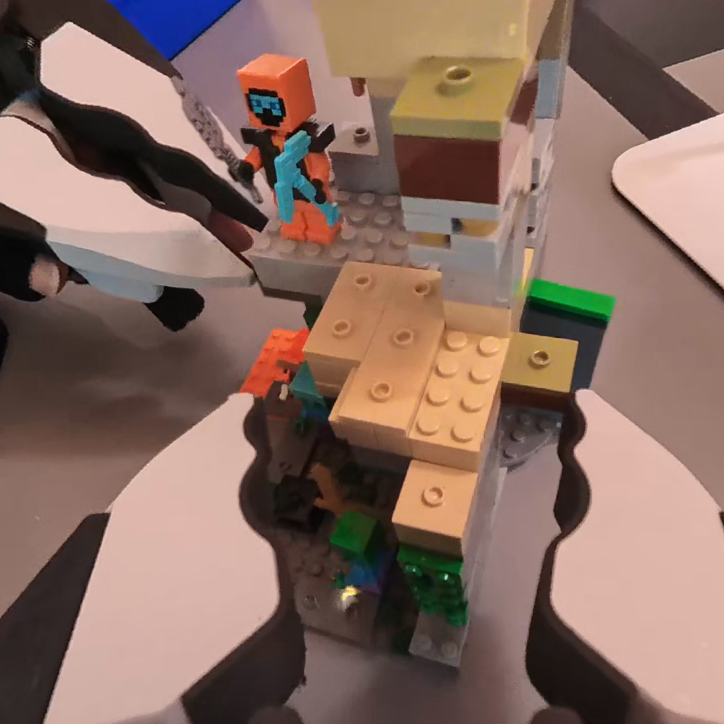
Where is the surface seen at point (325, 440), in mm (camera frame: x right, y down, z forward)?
(-12, 30, 195)

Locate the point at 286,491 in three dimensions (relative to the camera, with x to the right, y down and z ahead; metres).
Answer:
(-0.027, 0.050, 0.199)

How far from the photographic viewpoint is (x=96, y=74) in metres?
0.189

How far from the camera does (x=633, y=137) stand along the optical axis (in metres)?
0.326

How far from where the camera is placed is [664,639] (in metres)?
0.061

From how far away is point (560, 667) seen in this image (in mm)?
64

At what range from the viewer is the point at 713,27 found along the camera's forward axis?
383mm

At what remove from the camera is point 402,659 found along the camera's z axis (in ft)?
0.570

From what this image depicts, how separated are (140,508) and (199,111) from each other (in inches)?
5.58

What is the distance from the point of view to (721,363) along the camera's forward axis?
0.220 meters

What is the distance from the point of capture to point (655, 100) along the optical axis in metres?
0.344

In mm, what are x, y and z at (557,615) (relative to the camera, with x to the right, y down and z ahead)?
(26, 34, 65)

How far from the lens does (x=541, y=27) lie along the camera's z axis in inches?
3.69
